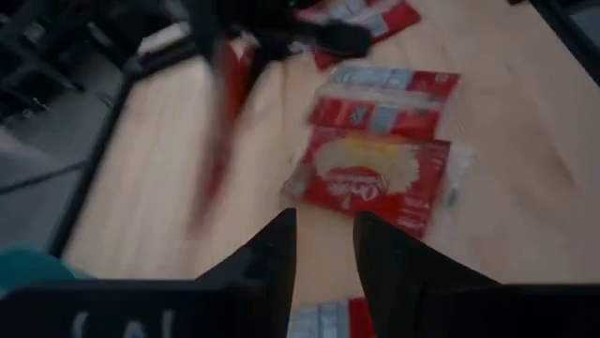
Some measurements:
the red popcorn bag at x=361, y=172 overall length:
150 mm
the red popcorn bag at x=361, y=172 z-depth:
314 mm
